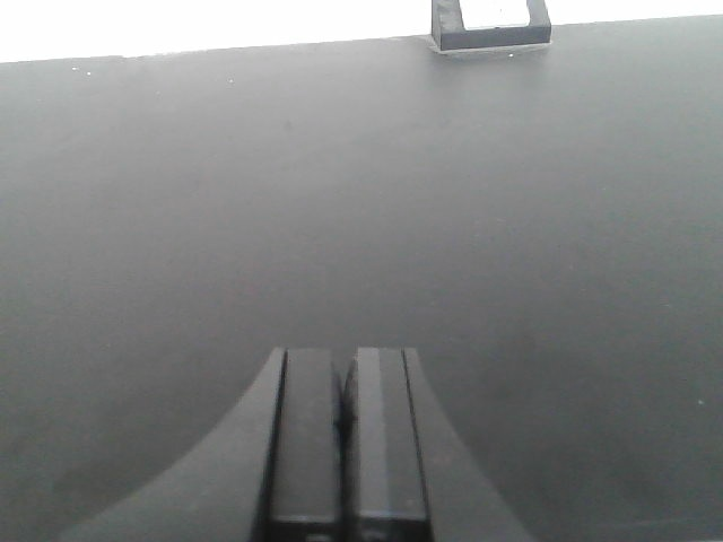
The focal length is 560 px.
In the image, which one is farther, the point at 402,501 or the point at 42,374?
the point at 42,374

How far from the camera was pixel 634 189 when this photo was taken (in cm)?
42.4

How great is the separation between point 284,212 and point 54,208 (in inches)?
7.54

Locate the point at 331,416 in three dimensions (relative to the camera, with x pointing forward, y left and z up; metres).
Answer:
(0.094, 0.003, -0.029)

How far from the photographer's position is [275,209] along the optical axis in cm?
43.6

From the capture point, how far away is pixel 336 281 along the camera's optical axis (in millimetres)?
355

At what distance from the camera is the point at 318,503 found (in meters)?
0.077

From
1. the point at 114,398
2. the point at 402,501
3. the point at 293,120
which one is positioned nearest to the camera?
the point at 402,501

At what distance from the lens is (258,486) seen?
0.072m

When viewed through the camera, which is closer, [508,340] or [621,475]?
[621,475]

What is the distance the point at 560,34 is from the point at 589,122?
32.0 centimetres

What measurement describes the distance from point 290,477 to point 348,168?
1.362ft

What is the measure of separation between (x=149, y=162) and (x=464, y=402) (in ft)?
1.256

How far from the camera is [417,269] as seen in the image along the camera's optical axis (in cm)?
36.1

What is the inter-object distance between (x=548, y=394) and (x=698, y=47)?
0.630m

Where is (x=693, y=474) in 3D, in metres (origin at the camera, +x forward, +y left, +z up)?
(0.230, -0.142, -0.094)

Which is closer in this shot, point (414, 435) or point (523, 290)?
point (414, 435)

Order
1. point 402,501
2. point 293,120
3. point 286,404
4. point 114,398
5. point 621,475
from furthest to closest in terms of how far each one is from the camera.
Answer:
point 293,120
point 114,398
point 621,475
point 286,404
point 402,501

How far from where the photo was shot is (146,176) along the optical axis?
49.6 centimetres

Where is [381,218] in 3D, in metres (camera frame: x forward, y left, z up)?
(0.414, -0.025, 0.020)

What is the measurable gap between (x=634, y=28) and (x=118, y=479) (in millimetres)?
842

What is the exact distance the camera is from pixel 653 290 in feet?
1.079

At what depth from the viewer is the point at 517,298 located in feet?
1.084
